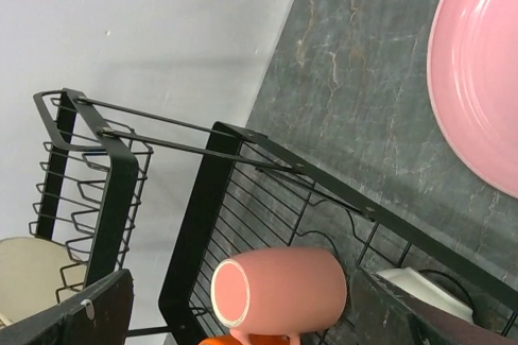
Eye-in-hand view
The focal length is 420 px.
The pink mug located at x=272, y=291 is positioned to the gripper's right.
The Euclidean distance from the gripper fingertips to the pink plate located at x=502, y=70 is 27.5 centimetres.
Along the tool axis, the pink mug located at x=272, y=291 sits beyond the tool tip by 9.5 centimetres.
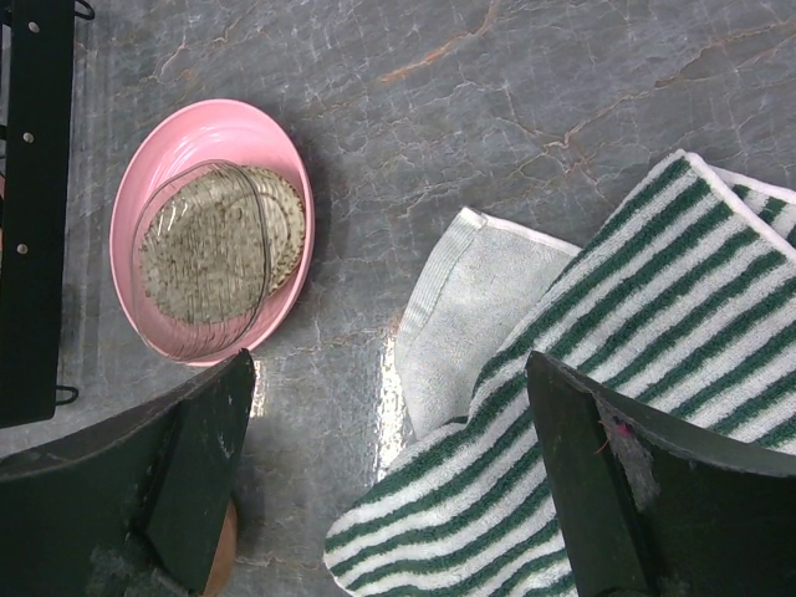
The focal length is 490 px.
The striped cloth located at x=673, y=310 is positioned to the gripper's right.
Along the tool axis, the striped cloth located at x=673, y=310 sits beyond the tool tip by 7.4 centimetres.
